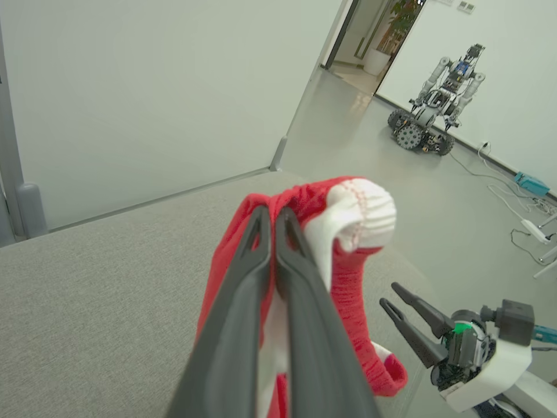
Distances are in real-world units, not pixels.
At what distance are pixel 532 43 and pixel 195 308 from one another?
421.3 cm

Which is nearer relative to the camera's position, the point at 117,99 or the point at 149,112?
the point at 117,99

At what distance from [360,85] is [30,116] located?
14.982ft

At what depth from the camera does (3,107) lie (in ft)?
1.51

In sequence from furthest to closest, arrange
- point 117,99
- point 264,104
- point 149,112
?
point 264,104 > point 149,112 > point 117,99

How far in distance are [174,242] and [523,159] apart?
4.21 meters

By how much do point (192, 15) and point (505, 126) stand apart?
395.3 centimetres

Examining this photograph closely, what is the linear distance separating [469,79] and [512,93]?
513 millimetres

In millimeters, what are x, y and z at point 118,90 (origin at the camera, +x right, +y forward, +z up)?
(-359, 600, 268)

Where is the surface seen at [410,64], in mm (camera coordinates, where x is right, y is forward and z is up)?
(1638, 3479, 1793)

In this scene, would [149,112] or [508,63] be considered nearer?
[149,112]

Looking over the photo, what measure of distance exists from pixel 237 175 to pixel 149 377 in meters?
0.93

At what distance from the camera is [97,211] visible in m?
0.76

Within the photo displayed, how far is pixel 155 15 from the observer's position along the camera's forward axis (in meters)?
0.56

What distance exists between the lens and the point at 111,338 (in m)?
0.31

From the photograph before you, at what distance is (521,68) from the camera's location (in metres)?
3.04

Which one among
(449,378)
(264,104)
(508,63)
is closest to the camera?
(449,378)

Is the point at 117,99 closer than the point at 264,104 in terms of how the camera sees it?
Yes

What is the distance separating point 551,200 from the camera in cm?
326.0

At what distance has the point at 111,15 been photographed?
1.651 feet

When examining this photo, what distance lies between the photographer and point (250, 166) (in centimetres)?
121.9

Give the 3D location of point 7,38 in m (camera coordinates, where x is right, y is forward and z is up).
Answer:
(-0.448, 0.410, 0.282)

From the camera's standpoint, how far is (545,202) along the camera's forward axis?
3.25 metres
